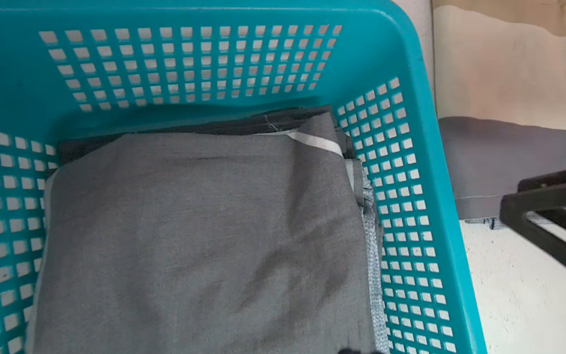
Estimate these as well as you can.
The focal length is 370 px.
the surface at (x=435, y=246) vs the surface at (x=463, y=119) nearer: The surface at (x=435, y=246).
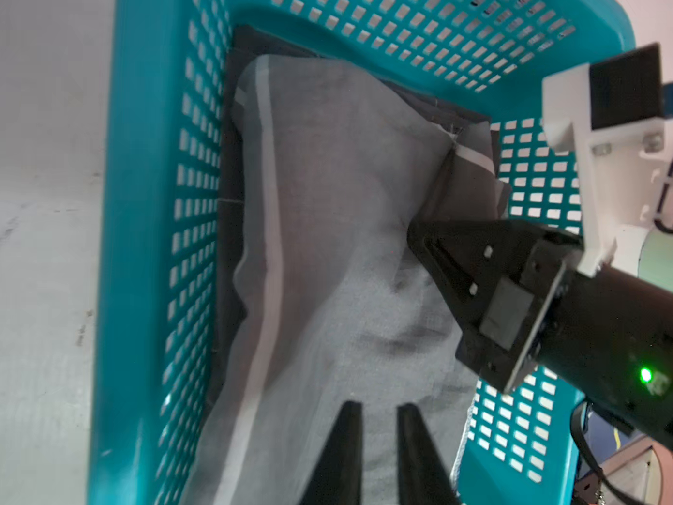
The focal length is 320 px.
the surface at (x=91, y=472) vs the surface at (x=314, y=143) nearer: The surface at (x=91, y=472).
